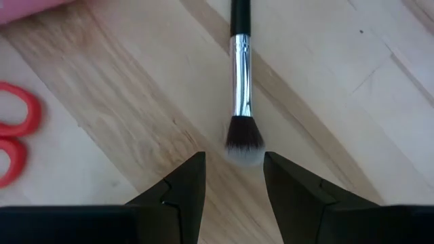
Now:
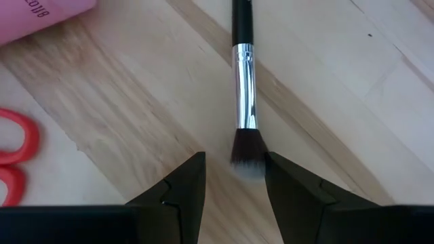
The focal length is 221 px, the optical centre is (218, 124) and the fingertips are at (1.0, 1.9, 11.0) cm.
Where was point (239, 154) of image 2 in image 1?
[234, 139]
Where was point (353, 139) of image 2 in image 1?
[343, 133]
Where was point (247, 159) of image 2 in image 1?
[242, 144]
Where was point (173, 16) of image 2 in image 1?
[176, 4]
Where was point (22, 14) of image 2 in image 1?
out of view
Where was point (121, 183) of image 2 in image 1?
[120, 162]
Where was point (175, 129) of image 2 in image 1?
[174, 113]
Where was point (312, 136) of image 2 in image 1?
[305, 127]
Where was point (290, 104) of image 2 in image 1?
[284, 95]
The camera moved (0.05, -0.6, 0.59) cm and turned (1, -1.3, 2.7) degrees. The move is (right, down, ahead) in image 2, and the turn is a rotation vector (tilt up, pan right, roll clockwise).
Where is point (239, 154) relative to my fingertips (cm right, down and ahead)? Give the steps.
Same point in image 1: (234, 139)
Lens distortion: small
Without the rotation = (234, 139) rotated by (-1, 1.3, -2.7) degrees = (240, 142)
Disparity in y = 142 − 154 = -12 px
Pixels from centre = 142 − 124 = 18 px
Depth = (focal length × move down − pixels from centre × move ahead) / disparity = (221 × (-0.6) − 18 × 0.59) / (-12) = (-132.6 − 10.62) / (-12) = -143.22 / (-12) = 11.9 cm
Right of the camera = (x − centre x) × depth / focal length = (239 − 218) × 11.9 / 221 = 1.1 cm
Down from the camera = (y − centre y) × depth / focal length = (154 − 124) × 11.9 / 221 = 1.6 cm
Offset = (right, down, depth) − fingertips = (1.1, 1.6, 11.9) − (1.0, 1.9, 11.0) = (0.1, -0.3, 0.9) cm
Would closing now pinch that exact spot? maybe
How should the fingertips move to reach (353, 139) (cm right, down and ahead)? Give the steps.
Same point in image 1: (343, 133)
Lens distortion: small
Without the rotation = (343, 133) rotated by (-1, 1.3, -2.7) degrees = (350, 131)
Disparity in y = 131 − 139 = -8 px, too small to triangulate
Depth ≈ 12.8 cm
Right of the camera = (x − centre x) × depth / focal length = (353 − 218) × 12.8 / 221 = 7.8 cm
Down from the camera = (y − centre y) × depth / focal length = (139 − 124) × 12.8 / 221 = 0.9 cm
Offset = (right, down, depth) − fingertips = (7.8, 0.9, 12.8) − (1.0, 1.9, 11.0) = (6.8, -1.0, 1.8) cm
Would closing now pinch that exact spot? no
